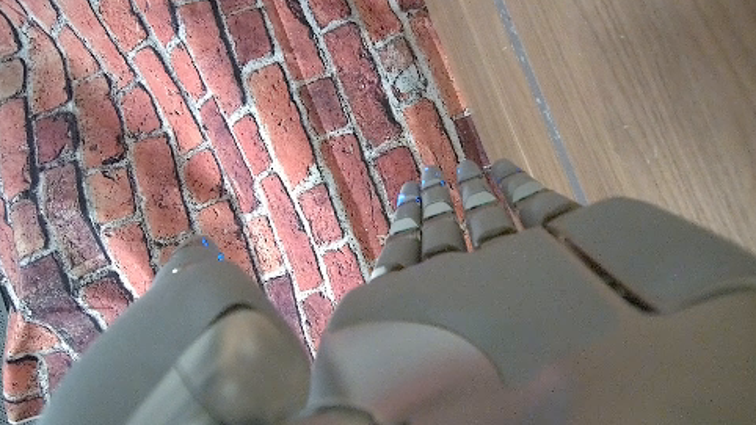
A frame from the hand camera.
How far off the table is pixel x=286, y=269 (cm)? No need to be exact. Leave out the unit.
37
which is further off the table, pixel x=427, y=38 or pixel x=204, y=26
pixel x=204, y=26
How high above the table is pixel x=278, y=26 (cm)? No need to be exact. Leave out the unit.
24
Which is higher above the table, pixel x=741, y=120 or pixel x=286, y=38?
pixel x=286, y=38
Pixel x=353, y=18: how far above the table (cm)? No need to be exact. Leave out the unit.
12
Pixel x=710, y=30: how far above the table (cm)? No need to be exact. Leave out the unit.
0
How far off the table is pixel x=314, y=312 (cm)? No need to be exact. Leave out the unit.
35
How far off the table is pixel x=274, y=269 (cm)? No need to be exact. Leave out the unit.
40
